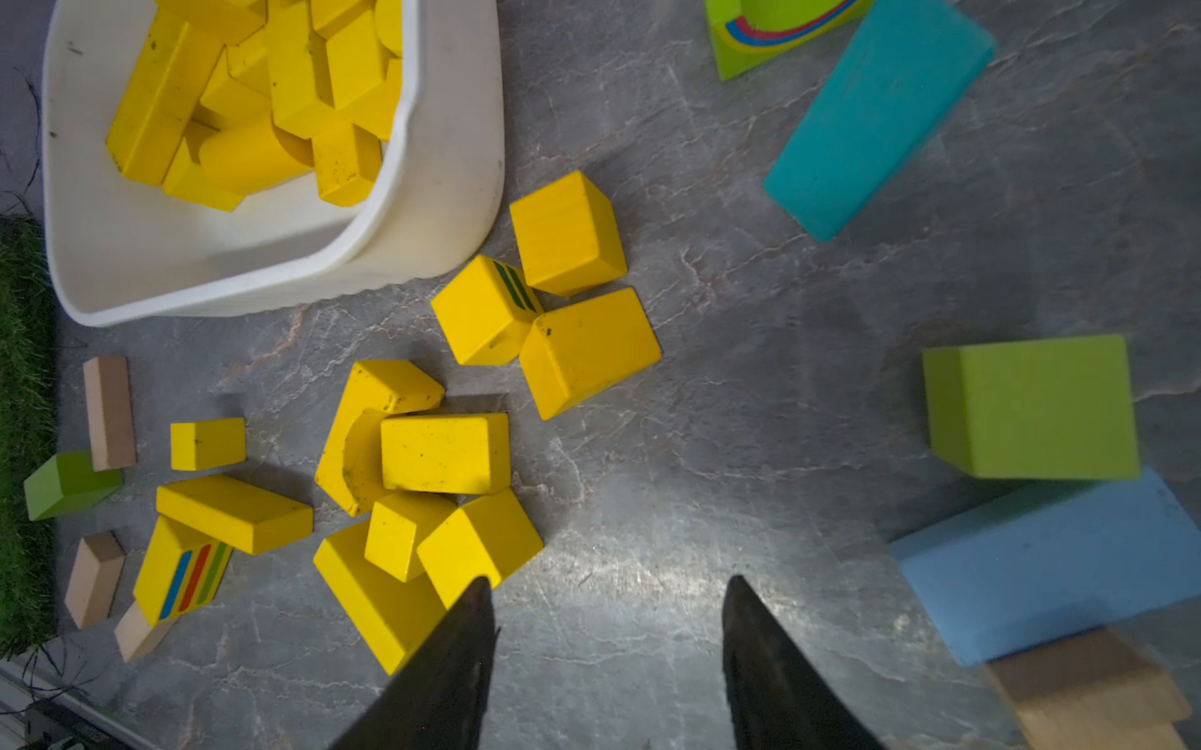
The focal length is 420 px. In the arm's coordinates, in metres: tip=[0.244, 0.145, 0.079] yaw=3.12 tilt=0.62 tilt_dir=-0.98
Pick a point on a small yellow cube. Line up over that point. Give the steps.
Small yellow cube: pixel (485, 540)
Where the gripper would land: (674, 515)
Gap right in the image ≈ -0.064 m
Gap up in the image ≈ -0.008 m
Image right, in the arm's axes = (cos(yaw), sin(yaw)) = (cos(3.12), sin(3.12)) = (-1.000, 0.022)
Image up, in the arm's axes = (-sin(yaw), cos(yaw)) = (-0.022, -1.000)
Move = gap right · image right + gap up · image up = -0.064 · (-1.000, 0.022) + (-0.008) · (-0.022, -1.000) = (0.064, 0.007) m
Target = tip + move = (0.244, 0.145) + (0.064, 0.007) = (0.308, 0.152) m
Distance to move = √(0.064² + 0.007²) = 0.064 m
Lined up already (within 0.02 m)? 0.064 ≥ 0.02, so no
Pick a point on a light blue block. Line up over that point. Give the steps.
Light blue block: pixel (919, 53)
Where the gripper would land: (674, 515)
Gap right in the image ≈ 0.068 m
Gap up in the image ≈ 0.123 m
Image right, in the arm's axes = (cos(yaw), sin(yaw)) = (cos(3.12), sin(3.12)) = (-1.000, 0.022)
Image up, in the arm's axes = (-sin(yaw), cos(yaw)) = (-0.022, -1.000)
Move = gap right · image right + gap up · image up = 0.068 · (-1.000, 0.022) + 0.123 · (-0.022, -1.000) = (-0.071, -0.122) m
Target = tip + move = (0.244, 0.145) + (-0.071, -0.122) = (0.173, 0.023) m
Distance to move = √((-0.071)² + (-0.122)²) = 0.141 m
Lined up already (within 0.02 m)? 0.141 ≥ 0.02, so no
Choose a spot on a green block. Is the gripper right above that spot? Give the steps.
Green block: pixel (1032, 407)
Where the gripper would land: (674, 515)
Gap right in the image ≈ 0.091 m
Gap up in the image ≈ 0.043 m
Image right, in the arm's axes = (cos(yaw), sin(yaw)) = (cos(3.12), sin(3.12)) = (-1.000, 0.022)
Image up, in the arm's axes = (-sin(yaw), cos(yaw)) = (-0.022, -1.000)
Move = gap right · image right + gap up · image up = 0.091 · (-1.000, 0.022) + 0.043 · (-0.022, -1.000) = (-0.092, -0.041) m
Target = tip + move = (0.244, 0.145) + (-0.092, -0.041) = (0.152, 0.104) m
Distance to move = √((-0.092)² + (-0.041)²) = 0.101 m
Lined up (within 0.02 m)? 0.101 ≥ 0.02, so no
